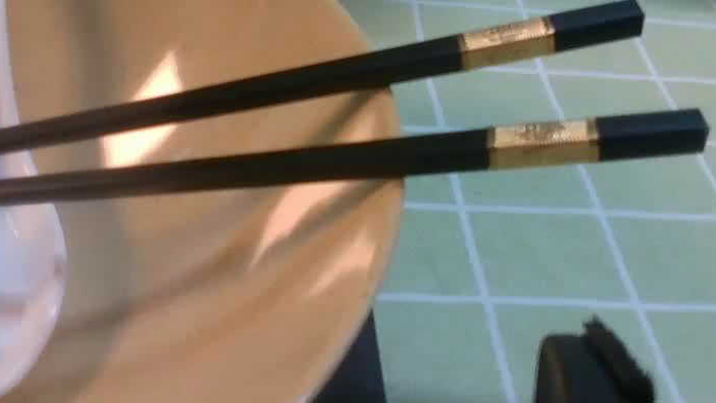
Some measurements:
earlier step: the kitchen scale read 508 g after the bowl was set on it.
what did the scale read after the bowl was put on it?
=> it read 508 g.
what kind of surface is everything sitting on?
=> it's a pale green surface with a grid of white lines, like tiles or a cutting mat.
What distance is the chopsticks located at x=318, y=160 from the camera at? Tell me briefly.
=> The camera sees the chopsticks located at x=318, y=160 at a depth of 0.181 metres.
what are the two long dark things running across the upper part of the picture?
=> they're a pair of black chopsticks with gold bands near the ends.
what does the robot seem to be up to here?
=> it looks like it's handling tableware, maybe about to pick something up or set it down, but one photo doesn't make it certain.
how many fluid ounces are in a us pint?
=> there are 16 us fluid ounces in a us pint.
